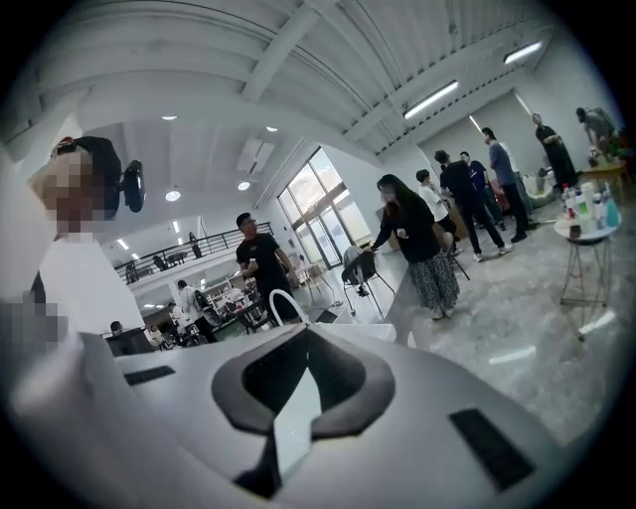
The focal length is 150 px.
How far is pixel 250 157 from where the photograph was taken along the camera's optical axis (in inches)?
183.04

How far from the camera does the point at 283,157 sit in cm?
511.7

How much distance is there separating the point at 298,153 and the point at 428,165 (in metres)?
4.392

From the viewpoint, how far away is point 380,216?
13.524ft

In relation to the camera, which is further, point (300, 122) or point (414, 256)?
point (300, 122)

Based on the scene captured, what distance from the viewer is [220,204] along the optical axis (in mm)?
6671

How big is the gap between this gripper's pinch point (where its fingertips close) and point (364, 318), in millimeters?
1785

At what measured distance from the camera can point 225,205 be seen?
22.343 ft

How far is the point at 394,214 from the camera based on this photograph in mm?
1290

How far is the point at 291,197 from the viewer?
21.710 ft

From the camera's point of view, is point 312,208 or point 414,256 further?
point 312,208

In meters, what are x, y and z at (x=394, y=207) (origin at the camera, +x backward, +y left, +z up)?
(-1.274, -0.792, 0.453)

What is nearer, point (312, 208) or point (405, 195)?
point (405, 195)

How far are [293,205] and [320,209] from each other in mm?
1530

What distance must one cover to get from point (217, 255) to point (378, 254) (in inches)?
237.98

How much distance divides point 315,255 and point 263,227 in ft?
10.747

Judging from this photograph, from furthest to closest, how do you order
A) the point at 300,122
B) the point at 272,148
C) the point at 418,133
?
the point at 272,148 → the point at 418,133 → the point at 300,122

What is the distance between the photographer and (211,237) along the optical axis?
600.7 centimetres

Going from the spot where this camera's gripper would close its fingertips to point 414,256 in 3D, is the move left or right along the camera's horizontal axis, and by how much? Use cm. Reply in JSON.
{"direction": "right", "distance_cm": 100.6}

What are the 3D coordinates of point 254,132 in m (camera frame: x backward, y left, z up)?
(-3.960, 1.780, 3.999)

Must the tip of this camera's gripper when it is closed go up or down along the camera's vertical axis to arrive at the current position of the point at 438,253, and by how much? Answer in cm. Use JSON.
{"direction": "up", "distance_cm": 7.6}

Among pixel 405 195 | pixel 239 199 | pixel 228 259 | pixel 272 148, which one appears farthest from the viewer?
pixel 239 199

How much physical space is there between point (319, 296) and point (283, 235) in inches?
187.50

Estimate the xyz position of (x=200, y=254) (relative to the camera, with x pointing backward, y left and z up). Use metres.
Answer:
(-5.509, 4.563, 0.061)

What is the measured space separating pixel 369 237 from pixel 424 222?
3.877m

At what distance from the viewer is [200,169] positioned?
460.6 cm

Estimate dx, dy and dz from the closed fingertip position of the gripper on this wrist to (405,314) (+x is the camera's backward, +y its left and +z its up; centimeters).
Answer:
(-149.0, -118.5, -67.3)
